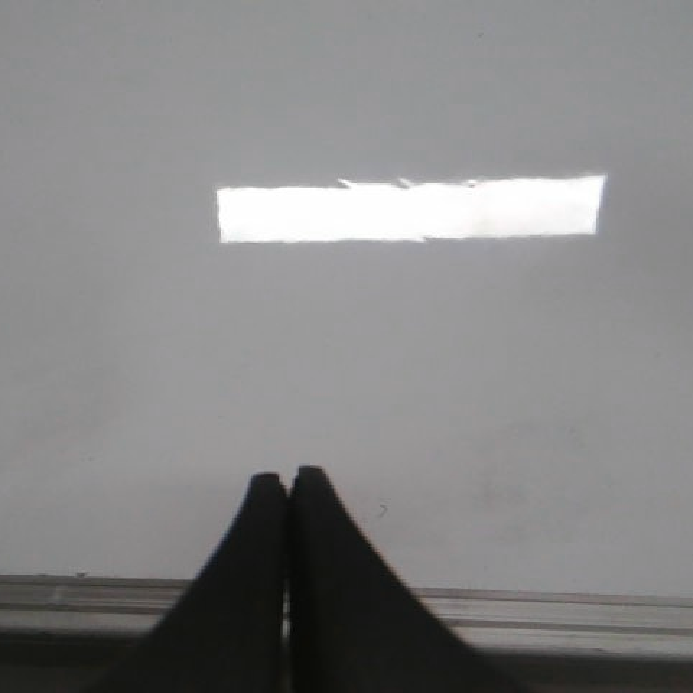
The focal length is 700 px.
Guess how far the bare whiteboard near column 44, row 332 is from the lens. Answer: 27.5 cm.
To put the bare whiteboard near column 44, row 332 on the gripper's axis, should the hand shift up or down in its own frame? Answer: Down.
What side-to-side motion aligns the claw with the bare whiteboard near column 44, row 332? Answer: Left 9.5 cm.
